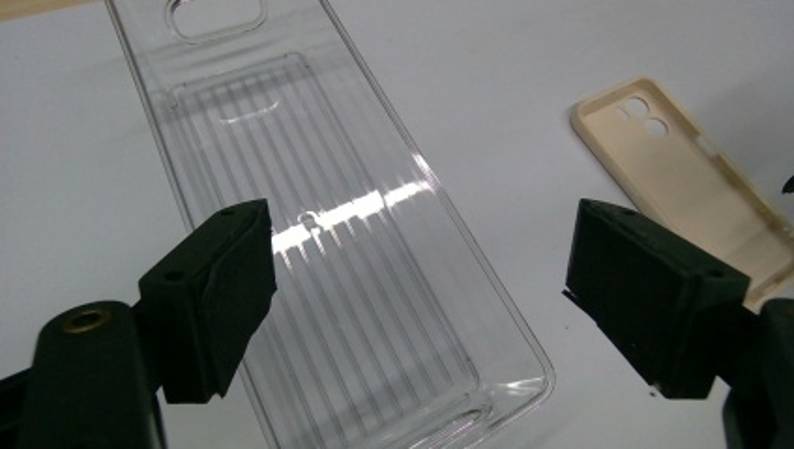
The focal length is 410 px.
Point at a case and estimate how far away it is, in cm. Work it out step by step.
Position in the image: (676, 188)
Endpoints: (599, 95), (784, 289)
Apparent span = √((784 - 599)² + (289 - 95)²) = 268 px
Real span ≈ 17.4 cm
Distance from the camera = focal length · real span / apparent span = 410 · 17.4 / 268 = 26.6 cm
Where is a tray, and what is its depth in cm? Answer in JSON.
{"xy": [358, 309], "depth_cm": 22.2}
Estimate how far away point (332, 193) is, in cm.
24.6
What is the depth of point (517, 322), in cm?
23.1
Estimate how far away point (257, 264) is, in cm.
9.2
